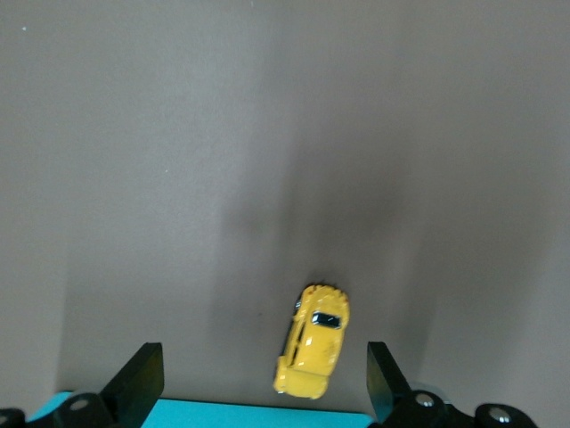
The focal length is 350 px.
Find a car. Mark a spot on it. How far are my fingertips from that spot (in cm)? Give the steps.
Where the fingertips would meet: at (266, 348), depth ≈ 16.4 cm
Car: at (313, 341), depth ≈ 26.4 cm
Forward = object depth − fingertip depth = 26.4 − 16.4 = 10.0 cm
Right of the fingertips ≈ 3.0 cm
Down from the fingertips ≈ 3.2 cm
Total distance = √(forward² + right² + down²) = √(10.0² + 3.0² + 3.2²) = 10.9 cm
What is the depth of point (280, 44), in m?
0.249
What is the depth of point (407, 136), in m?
0.270
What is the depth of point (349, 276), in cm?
29.1
